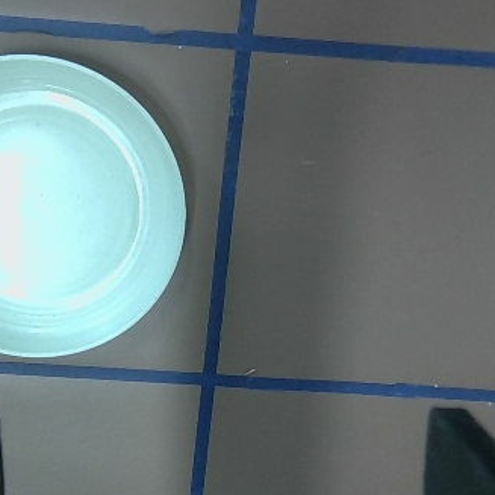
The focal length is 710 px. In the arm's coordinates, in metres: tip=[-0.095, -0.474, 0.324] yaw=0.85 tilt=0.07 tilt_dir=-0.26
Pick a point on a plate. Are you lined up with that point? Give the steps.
Plate: pixel (31, 202)
Where the gripper would land: (175, 185)
Error right in the picture ≈ -0.095 m
Error up in the picture ≈ -0.012 m
Picture right, in the arm's axes = (cos(yaw), sin(yaw)) = (cos(0.85), sin(0.85)) = (0.660, 0.751)
Picture up, in the arm's axes = (-sin(yaw), cos(yaw)) = (-0.751, 0.660)
Move = error right × picture right + error up × picture up = -0.095 × (0.660, 0.751) + (-0.012) × (-0.751, 0.660) = (-0.054, -0.079) m
Goal = tip + move = (-0.095, -0.474) + (-0.054, -0.079) = (-0.149, -0.553) m
Length of the move = √((-0.054)² + (-0.079)²) = 0.096 m
Lined up (within 0.02 m)? 0.096 ≥ 0.02, so no
